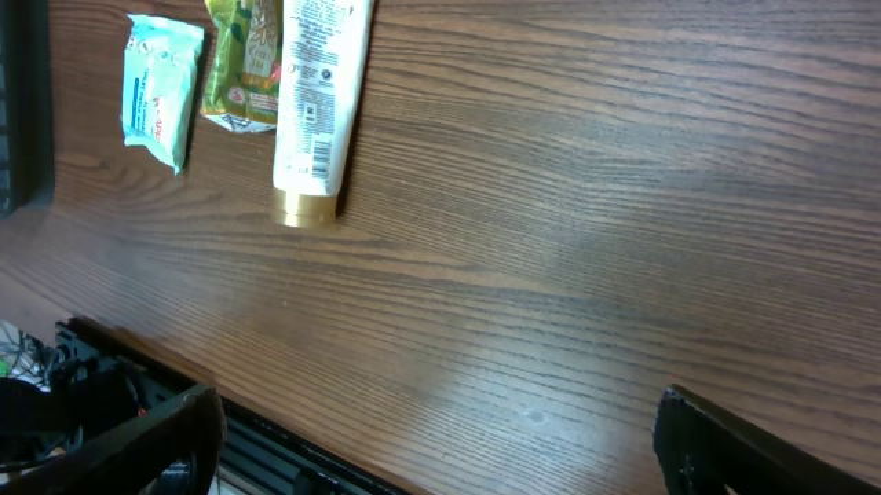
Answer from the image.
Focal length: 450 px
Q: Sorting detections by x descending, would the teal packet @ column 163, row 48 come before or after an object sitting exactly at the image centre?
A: after
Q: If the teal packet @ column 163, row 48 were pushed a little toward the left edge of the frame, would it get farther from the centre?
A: yes
